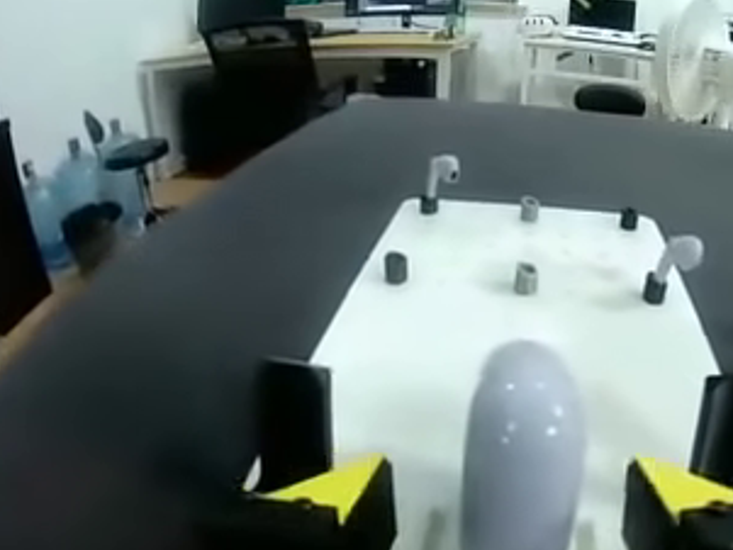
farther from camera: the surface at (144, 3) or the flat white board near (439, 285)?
The surface at (144, 3).
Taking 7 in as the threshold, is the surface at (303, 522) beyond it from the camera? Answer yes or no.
No.
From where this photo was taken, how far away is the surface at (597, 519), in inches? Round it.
5 in.
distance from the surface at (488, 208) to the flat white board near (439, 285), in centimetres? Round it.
10 cm.
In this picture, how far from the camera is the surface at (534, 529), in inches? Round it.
3 in.
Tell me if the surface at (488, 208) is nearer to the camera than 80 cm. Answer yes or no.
Yes.
